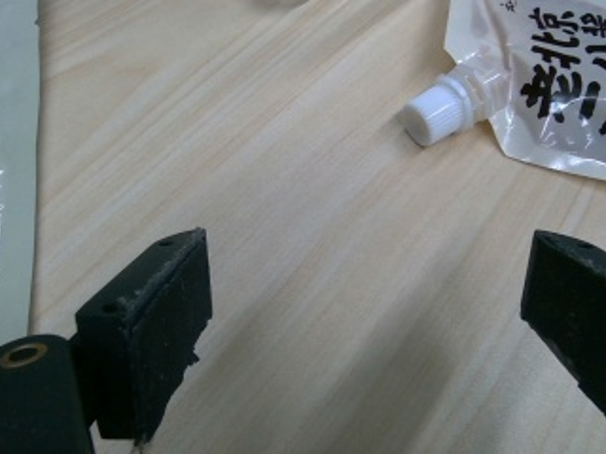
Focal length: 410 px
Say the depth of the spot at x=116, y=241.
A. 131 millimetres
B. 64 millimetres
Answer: A
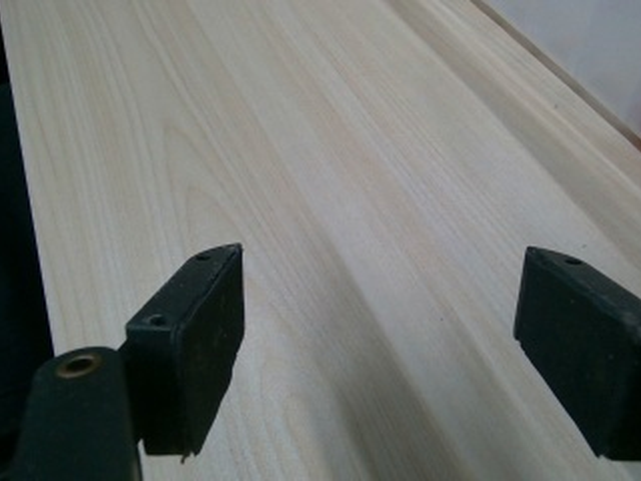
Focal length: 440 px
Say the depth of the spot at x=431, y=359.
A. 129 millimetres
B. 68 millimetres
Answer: A
